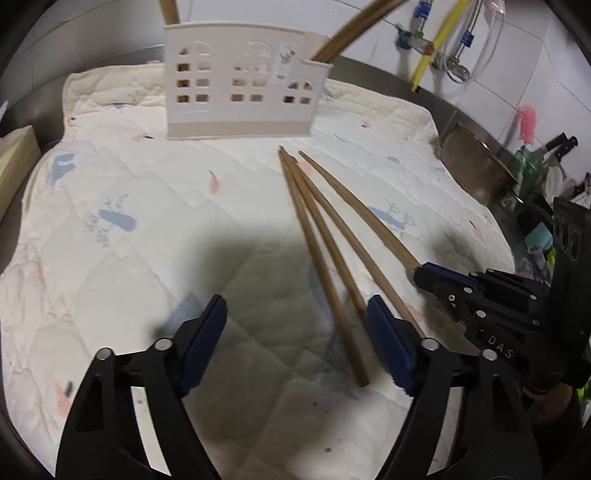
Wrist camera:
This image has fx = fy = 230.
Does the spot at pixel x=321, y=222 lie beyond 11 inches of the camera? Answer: No.
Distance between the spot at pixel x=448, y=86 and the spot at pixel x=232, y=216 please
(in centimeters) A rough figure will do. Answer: 61 centimeters.
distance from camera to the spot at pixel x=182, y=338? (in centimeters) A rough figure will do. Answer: 7 centimeters.
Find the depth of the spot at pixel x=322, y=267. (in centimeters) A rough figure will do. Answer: 16 centimeters.
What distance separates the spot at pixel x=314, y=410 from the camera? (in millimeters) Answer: 104 millimeters.
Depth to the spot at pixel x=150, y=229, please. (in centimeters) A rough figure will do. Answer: 15 centimeters.
